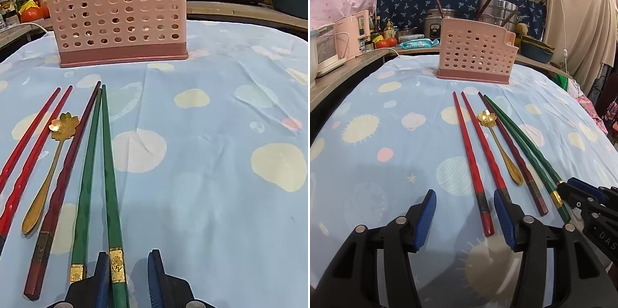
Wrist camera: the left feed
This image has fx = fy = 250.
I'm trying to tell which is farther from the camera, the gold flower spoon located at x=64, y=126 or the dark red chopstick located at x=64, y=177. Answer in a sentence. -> Between the gold flower spoon located at x=64, y=126 and the dark red chopstick located at x=64, y=177, the object deeper in the scene is the gold flower spoon.
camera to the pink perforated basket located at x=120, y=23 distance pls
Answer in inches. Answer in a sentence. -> The range from the camera to the pink perforated basket located at x=120, y=23 is 11.8 in.
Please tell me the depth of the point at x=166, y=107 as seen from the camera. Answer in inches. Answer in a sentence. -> From the lens, the point at x=166, y=107 is about 9.0 in away.
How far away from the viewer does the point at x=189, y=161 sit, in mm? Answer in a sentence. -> The distance from the camera to the point at x=189, y=161 is 173 mm.
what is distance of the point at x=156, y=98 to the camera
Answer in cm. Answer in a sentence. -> From the lens, the point at x=156, y=98 is about 24.1 cm away.
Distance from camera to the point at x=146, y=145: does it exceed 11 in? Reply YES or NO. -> NO.
